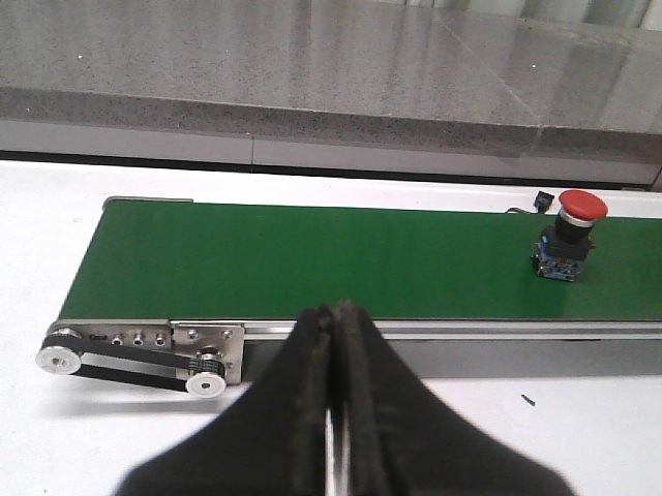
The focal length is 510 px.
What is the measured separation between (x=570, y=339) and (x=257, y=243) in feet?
0.89

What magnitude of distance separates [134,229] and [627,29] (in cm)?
128.4

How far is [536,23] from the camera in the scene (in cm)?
117.1

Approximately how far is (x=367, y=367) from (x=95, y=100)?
60.0 cm

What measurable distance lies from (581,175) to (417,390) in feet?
2.43

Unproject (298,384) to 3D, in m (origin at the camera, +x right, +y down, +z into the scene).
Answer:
(-0.005, 0.024, 0.078)

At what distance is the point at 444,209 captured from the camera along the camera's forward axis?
658 millimetres

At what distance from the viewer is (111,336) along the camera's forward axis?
0.35 meters

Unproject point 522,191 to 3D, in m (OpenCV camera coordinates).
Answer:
(0.267, -0.049, 0.715)

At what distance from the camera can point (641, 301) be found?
0.45 m

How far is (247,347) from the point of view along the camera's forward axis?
0.40 m

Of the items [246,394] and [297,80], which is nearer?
[246,394]

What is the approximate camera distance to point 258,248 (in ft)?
1.44

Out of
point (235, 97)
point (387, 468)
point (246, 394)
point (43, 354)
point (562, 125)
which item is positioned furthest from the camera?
point (562, 125)

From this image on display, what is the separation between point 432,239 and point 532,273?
0.09 meters

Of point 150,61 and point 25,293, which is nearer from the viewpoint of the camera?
point 25,293

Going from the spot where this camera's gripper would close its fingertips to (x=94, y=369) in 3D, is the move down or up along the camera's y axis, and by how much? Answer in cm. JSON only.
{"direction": "down", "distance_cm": 6.5}

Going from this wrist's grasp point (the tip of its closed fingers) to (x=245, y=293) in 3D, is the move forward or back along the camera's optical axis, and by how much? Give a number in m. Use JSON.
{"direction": "forward", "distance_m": 0.277}

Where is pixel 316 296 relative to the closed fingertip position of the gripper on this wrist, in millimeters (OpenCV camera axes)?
(-12, 22, 284)

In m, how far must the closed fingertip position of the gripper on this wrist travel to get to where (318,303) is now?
0.28

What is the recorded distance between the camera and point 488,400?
426mm

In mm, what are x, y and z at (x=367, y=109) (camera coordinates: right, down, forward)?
(45, -150, 648)

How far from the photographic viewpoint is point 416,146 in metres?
0.67

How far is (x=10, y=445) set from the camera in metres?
0.35

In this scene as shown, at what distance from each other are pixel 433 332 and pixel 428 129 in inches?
13.10

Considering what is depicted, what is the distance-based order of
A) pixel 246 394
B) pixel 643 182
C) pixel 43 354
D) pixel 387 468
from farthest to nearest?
pixel 643 182 > pixel 43 354 > pixel 246 394 > pixel 387 468
